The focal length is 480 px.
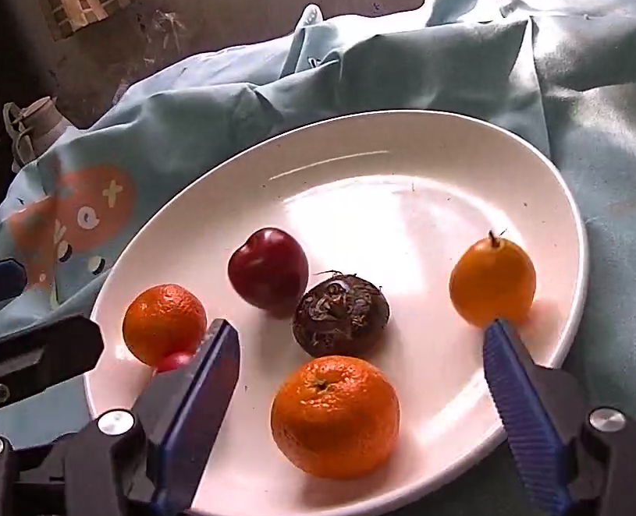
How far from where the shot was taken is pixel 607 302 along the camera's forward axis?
169 mm

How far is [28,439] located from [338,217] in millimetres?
240

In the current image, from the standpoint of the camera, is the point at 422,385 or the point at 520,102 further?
the point at 520,102

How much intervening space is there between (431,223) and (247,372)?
12.2cm

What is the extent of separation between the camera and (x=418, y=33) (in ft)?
1.020

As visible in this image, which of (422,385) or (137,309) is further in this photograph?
(137,309)

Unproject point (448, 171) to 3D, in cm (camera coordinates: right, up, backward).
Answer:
(7.5, 4.9, -26.6)

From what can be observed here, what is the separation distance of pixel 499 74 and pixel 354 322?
0.668 feet

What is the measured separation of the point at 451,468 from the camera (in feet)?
0.429

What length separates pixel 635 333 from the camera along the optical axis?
0.154 metres

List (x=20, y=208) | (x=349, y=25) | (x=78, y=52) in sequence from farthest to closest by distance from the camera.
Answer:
(x=78, y=52) → (x=349, y=25) → (x=20, y=208)

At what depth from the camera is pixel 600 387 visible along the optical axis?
152 mm

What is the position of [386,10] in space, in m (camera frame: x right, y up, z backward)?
(0.141, 0.530, -0.923)

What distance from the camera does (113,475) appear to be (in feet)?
0.209

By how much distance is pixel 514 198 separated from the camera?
229 mm

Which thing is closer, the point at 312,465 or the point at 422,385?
the point at 312,465

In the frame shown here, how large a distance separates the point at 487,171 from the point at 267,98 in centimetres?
18.0

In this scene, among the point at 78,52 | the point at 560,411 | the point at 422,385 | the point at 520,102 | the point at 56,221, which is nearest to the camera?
the point at 560,411

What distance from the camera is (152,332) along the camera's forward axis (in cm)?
22.0

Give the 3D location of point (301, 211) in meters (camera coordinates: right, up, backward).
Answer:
(-0.010, 0.029, -0.297)

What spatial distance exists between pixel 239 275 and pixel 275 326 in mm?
32

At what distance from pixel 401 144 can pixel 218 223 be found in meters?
0.128

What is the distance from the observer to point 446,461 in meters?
0.134
